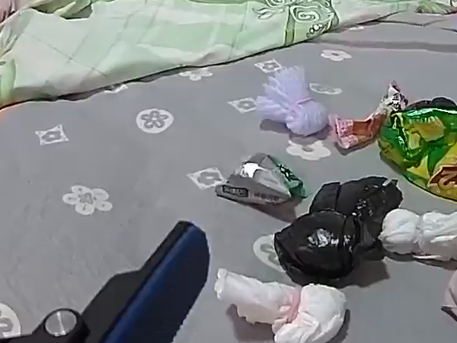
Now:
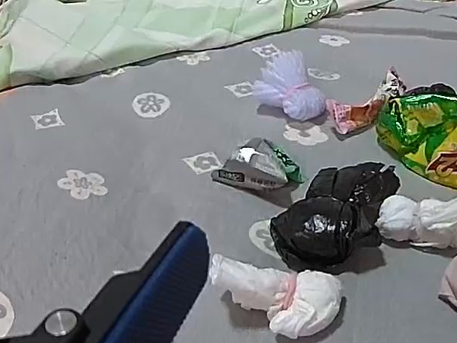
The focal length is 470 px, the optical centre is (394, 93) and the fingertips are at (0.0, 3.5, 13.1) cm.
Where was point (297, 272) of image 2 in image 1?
[301, 286]
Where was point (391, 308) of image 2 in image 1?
[395, 320]
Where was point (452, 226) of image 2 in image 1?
[455, 239]
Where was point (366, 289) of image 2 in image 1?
[370, 302]
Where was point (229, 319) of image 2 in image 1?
[234, 332]
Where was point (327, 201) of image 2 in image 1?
[330, 215]
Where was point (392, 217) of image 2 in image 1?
[395, 231]
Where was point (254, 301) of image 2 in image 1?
[259, 314]
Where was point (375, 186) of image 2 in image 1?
[377, 200]
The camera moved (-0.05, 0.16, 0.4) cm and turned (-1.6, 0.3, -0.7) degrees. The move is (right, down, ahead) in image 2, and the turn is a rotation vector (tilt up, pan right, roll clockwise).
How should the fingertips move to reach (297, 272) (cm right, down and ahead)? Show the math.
Match in image 1: (301, 286)
Lens distortion: too large to triangulate
Estimated depth ~ 31.5 cm
Right of the camera ~ -7.0 cm
Down from the camera ~ 12.9 cm
Offset = (right, down, depth) - fingertips = (-7.0, 12.9, 31.5) - (0.0, 3.5, 13.1) = (-7.0, 9.4, 18.4) cm
Is that point where the fingertips would close? no
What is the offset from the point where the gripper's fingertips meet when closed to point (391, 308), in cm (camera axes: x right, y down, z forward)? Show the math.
Match in image 1: (395, 320)
Lens distortion: too large to triangulate
Estimated depth ~ 29.8 cm
Right of the camera ~ -0.2 cm
Down from the camera ~ 14.7 cm
Offset = (right, down, depth) - fingertips = (-0.2, 14.7, 29.8) - (0.0, 3.5, 13.1) = (-0.2, 11.2, 16.7) cm
Is that point where the fingertips would close? no
